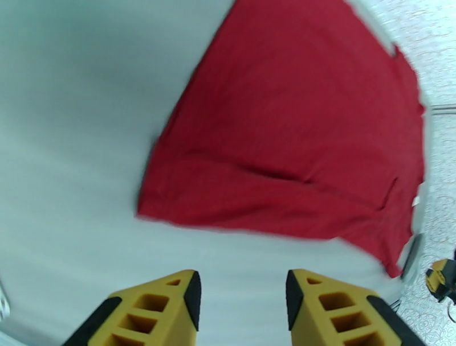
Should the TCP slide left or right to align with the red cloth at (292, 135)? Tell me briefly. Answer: Going by the photo, right.
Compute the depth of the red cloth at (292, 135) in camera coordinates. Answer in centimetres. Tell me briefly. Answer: 26.7cm or so.
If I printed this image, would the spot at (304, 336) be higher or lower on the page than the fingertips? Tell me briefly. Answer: In the image, the spot at (304, 336) appears lower than the fingertips.
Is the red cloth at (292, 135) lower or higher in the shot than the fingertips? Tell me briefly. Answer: In the shot, the red cloth at (292, 135) appears higher than the fingertips.
